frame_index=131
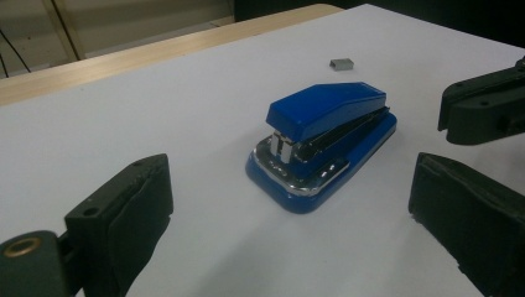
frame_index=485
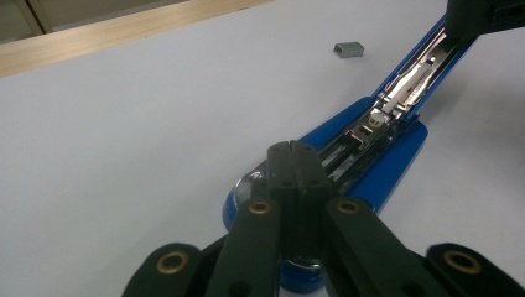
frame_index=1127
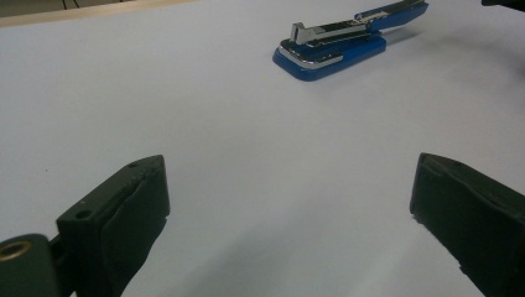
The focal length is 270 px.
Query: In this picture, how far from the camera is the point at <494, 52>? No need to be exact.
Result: around 328 mm
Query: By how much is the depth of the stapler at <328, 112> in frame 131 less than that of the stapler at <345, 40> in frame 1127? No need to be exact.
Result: 125 mm
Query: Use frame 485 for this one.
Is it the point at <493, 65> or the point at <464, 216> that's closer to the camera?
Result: the point at <464, 216>
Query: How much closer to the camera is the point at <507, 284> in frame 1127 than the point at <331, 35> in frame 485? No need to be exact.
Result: 207 mm
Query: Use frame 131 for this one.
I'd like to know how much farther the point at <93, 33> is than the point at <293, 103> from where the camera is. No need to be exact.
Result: around 1045 mm
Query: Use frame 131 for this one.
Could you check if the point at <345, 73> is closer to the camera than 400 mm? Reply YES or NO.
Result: YES
